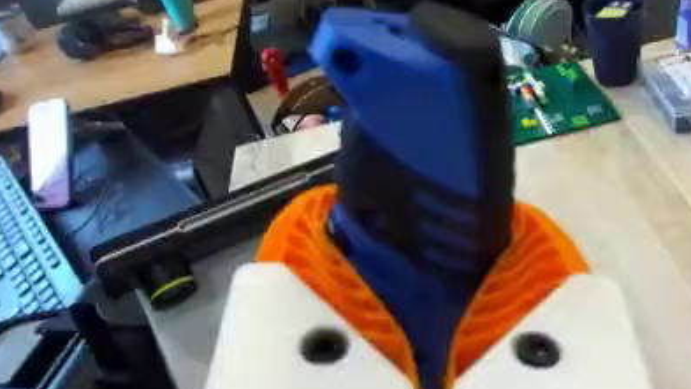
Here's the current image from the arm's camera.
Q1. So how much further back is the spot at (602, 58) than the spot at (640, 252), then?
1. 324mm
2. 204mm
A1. 2. 204mm

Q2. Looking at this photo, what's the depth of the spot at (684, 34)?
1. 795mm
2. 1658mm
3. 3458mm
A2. 1. 795mm

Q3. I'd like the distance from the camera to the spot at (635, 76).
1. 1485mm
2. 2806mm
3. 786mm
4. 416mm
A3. 3. 786mm

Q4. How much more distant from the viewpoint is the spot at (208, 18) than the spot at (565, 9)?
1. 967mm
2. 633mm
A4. 2. 633mm

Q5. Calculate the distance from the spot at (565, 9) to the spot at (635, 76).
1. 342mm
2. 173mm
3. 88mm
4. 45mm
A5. 1. 342mm

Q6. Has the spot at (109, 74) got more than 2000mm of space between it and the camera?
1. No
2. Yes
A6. 1. No

